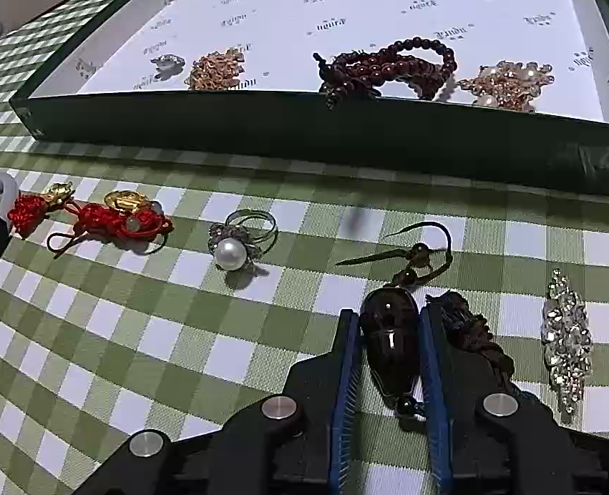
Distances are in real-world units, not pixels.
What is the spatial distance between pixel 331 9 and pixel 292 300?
20.2 centimetres

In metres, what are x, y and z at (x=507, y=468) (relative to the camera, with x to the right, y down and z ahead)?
(0.032, 0.038, 0.061)

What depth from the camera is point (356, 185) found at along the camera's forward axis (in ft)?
0.545

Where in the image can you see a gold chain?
(218,69)

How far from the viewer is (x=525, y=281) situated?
12.8 cm

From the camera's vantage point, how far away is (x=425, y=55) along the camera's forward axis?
0.671ft

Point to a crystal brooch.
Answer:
[569,340]

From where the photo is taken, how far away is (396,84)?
195 millimetres

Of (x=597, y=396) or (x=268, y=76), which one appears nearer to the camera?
(x=597, y=396)

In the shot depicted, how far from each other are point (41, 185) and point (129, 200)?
88 mm

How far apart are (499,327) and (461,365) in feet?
0.140

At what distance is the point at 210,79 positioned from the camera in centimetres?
22.4

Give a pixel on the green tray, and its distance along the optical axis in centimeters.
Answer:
[342, 146], 16.3 centimeters

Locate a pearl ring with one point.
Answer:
(240, 239)

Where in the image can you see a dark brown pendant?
[390,348]

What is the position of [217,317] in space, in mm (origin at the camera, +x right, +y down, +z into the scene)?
(-30, 24, 147)

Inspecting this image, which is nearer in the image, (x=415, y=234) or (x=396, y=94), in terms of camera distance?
(x=415, y=234)

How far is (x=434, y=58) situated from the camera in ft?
0.664

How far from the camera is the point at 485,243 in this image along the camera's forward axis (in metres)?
0.139

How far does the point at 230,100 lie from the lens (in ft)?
0.522

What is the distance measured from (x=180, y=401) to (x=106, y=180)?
0.407 ft

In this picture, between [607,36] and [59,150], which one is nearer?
[607,36]
